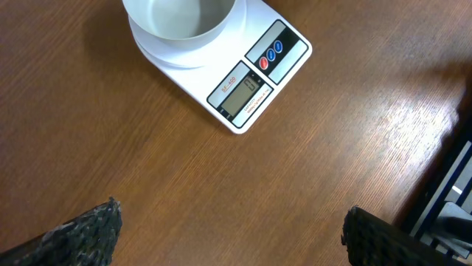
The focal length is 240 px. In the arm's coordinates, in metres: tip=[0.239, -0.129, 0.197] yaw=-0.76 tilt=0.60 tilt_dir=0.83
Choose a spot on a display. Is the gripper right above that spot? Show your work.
Display: at (246, 89)
Spot straight below the gripper: (237, 183)
Error right in the picture ≈ 0.011 m
Error up in the picture ≈ 0.116 m
Picture right, in the arm's axes = (cos(yaw), sin(yaw)) = (cos(-0.76), sin(-0.76)) = (0.725, -0.689)
Picture up, in the arm's axes = (-sin(yaw), cos(yaw)) = (0.689, 0.725)
Move = error right * picture right + error up * picture up = 0.011 * (0.725, -0.689) + 0.116 * (0.689, 0.725) = (0.088, 0.077) m
Target = tip + move = (0.239, -0.129) + (0.088, 0.077) = (0.327, -0.052) m
Length of the move = sqrt(0.088^2 + 0.077^2) = 0.117 m
Lined up (within 0.02 m)? 0.117 >= 0.02, so no
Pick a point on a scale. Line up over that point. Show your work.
Scale: at (233, 73)
Spot straight below the gripper: (237, 183)
Error right in the picture ≈ -0.005 m
Error up in the picture ≈ 0.135 m
Picture right, in the arm's axes = (cos(yaw), sin(yaw)) = (cos(-0.76), sin(-0.76)) = (0.725, -0.689)
Picture up, in the arm's axes = (-sin(yaw), cos(yaw)) = (0.689, 0.725)
Move = error right * picture right + error up * picture up = -0.005 * (0.725, -0.689) + 0.135 * (0.689, 0.725) = (0.089, 0.101) m
Target = tip + move = (0.239, -0.129) + (0.089, 0.101) = (0.328, -0.028) m
Length of the move = sqrt(0.089^2 + 0.101^2) = 0.135 m
Lined up to begin with (within 0.02 m)? 0.135 >= 0.02, so no
